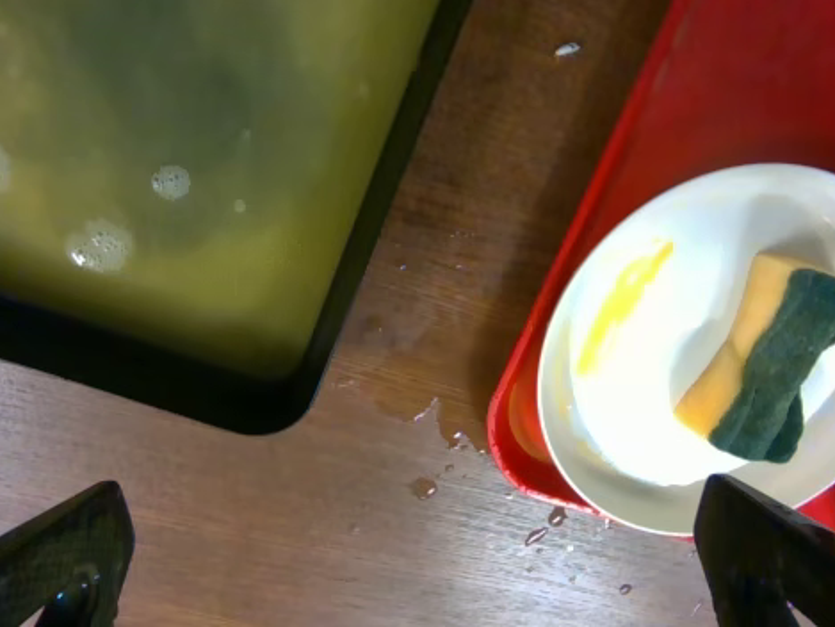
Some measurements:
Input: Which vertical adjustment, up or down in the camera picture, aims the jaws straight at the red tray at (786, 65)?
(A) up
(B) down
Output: A
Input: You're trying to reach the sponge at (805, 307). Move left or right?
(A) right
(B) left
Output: A
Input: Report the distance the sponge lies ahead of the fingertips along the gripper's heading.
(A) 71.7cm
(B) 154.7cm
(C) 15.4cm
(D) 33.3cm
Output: C
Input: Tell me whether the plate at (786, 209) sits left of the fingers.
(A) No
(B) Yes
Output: A
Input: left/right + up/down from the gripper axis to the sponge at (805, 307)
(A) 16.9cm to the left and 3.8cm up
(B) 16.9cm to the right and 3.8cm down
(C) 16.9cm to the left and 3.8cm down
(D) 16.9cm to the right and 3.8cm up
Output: B
